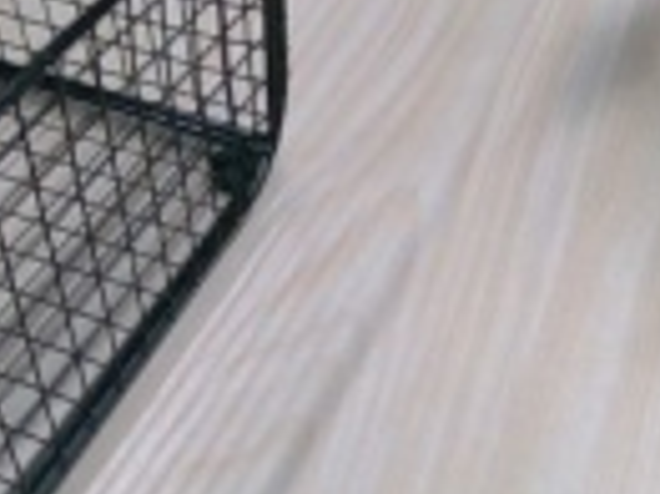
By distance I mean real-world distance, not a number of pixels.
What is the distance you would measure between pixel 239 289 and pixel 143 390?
0.142 ft

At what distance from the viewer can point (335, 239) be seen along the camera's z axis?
0.323 metres

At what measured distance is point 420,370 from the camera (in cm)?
28.8

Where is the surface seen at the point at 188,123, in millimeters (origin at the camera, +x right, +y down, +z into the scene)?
(-46, -40, 352)

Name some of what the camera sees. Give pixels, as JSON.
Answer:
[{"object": "basket wall", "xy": [73, 133]}]

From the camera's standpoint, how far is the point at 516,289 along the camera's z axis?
310 millimetres

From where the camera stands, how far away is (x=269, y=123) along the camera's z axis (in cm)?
33.5

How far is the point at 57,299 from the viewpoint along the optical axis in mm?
300

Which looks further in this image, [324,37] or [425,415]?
[324,37]

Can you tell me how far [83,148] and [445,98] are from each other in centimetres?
12.3

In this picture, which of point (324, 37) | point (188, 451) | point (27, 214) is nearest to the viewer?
point (188, 451)

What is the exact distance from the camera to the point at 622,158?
35.4 centimetres

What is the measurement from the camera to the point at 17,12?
0.409 metres

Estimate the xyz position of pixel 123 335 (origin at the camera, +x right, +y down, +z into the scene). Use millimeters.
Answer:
(-56, 23, 291)

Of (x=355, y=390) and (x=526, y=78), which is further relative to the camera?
(x=526, y=78)

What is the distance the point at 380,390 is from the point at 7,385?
0.314 ft

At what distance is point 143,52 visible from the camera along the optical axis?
0.391 meters

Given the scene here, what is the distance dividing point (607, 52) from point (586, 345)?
142 mm
